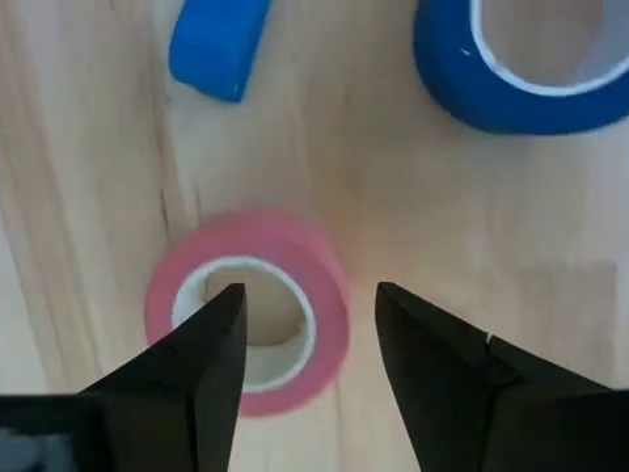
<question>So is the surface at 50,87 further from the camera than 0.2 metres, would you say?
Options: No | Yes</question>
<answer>No</answer>
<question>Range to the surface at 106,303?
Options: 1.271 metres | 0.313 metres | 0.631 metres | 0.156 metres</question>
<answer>0.156 metres</answer>
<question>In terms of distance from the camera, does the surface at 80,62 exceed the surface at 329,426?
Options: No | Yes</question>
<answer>No</answer>
